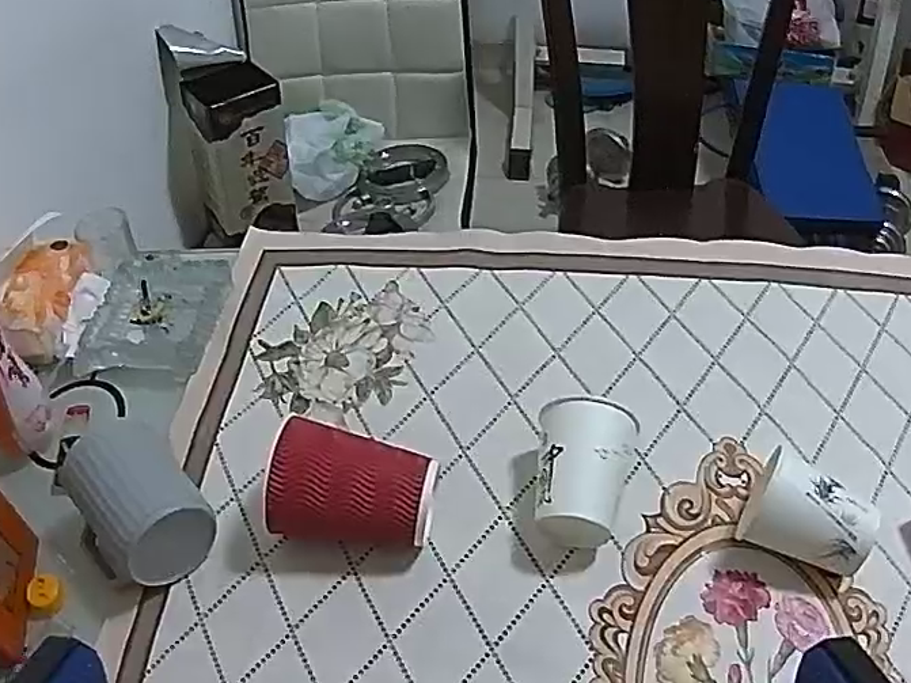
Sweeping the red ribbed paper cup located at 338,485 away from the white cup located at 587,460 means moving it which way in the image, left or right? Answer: Left.
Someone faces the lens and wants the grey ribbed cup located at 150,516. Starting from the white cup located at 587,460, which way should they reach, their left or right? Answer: Right.
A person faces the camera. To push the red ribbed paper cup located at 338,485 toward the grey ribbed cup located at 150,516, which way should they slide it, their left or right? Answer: Right.
